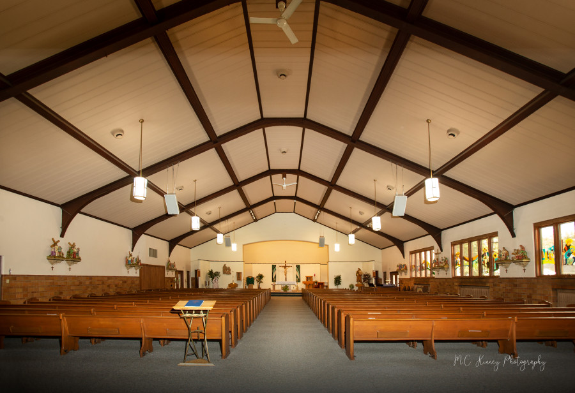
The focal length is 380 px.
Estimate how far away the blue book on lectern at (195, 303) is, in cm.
527.3
